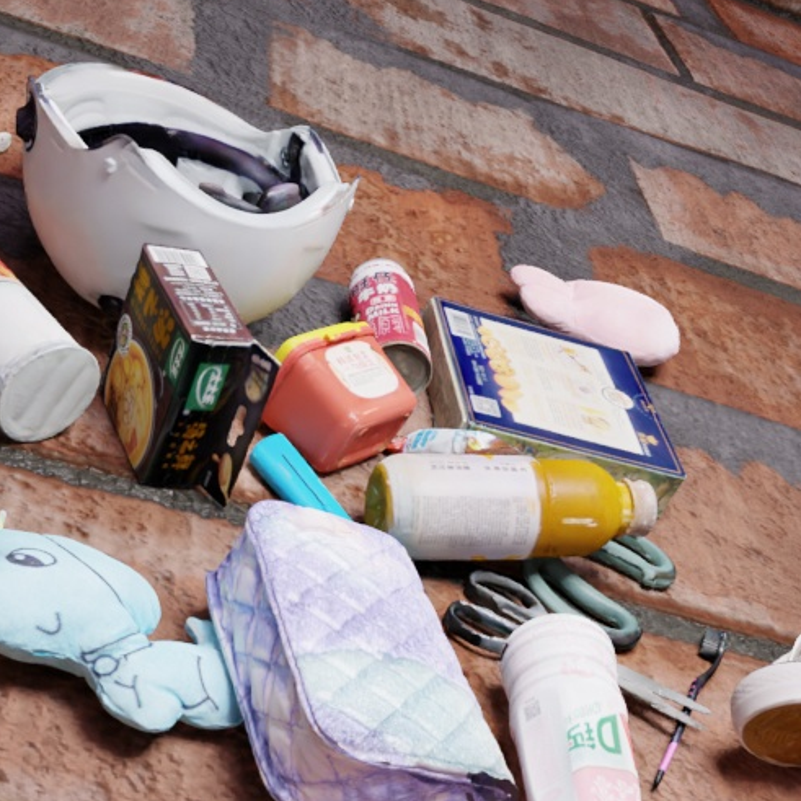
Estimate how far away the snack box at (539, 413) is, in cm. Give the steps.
Edge pixels: (430, 381), (684, 472)
Physical size across the view ~ 20.8 cm
Apparent size = sqrt((684 - 430)**2 + (472 - 381)**2) = 270 px
Focal length ~ 1500 px
Distance from the camera = focal length * physical size / apparent size = 1500 * 20.8 / 270 = 115.6 cm
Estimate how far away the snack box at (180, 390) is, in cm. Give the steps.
Edge pixels: (204, 259), (141, 483)
Physical size across the view ~ 14.5 cm
Apparent size = sqrt((204 - 141)**2 + (483 - 259)**2) = 233 px
Distance from the camera = focal length * physical size / apparent size = 1500 * 14.5 / 233 = 93.3 cm
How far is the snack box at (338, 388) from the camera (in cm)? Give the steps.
Edge pixels: (292, 336), (370, 458)
Physical size across the view ~ 9.8 cm
Apparent size = sqrt((370 - 292)**2 + (458 - 336)**2) = 145 px
Distance from the camera = focal length * physical size / apparent size = 1500 * 9.8 / 145 = 101.4 cm
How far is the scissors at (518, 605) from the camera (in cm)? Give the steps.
Edge pixels: (453, 603), (702, 726)
Physical size across the view ~ 17.2 cm
Apparent size = sqrt((702 - 453)**2 + (726 - 603)**2) = 278 px
Distance from the camera = focal length * physical size / apparent size = 1500 * 17.2 / 278 = 92.8 cm
